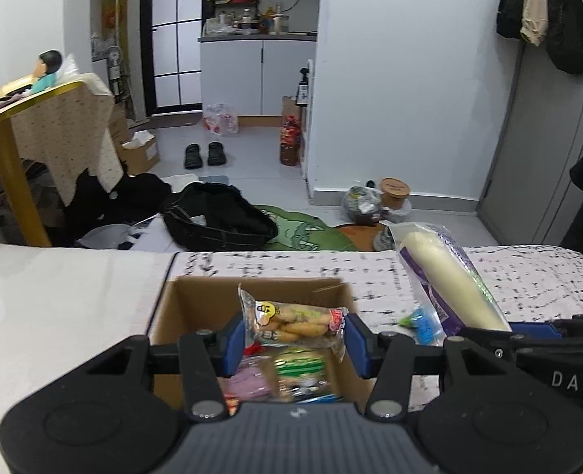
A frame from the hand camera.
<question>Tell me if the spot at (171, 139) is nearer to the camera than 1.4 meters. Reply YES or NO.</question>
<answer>NO</answer>
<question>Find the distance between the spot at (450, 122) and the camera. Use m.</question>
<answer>1.21 meters</answer>
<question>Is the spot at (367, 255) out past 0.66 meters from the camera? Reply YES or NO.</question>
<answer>NO</answer>
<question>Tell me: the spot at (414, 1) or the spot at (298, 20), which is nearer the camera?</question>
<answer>The spot at (414, 1)</answer>
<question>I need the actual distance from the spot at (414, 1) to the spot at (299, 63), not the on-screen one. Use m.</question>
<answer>1.32 meters</answer>
